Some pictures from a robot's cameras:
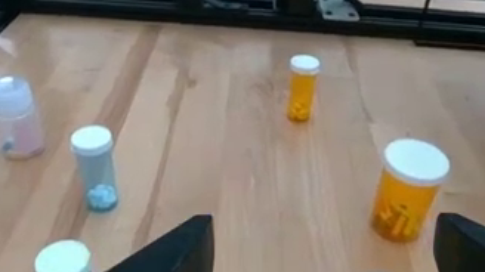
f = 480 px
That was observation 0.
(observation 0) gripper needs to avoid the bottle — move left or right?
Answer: Right.
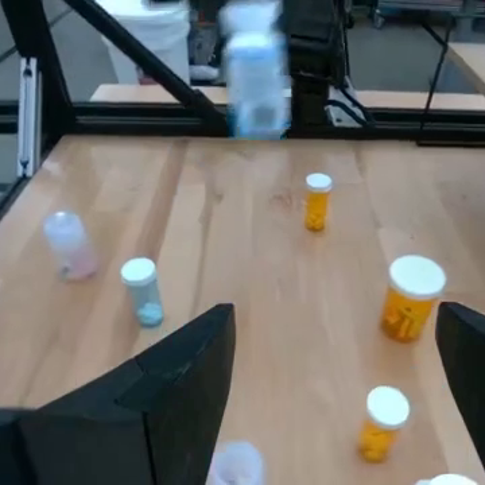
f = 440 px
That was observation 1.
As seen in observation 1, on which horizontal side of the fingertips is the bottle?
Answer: Left.
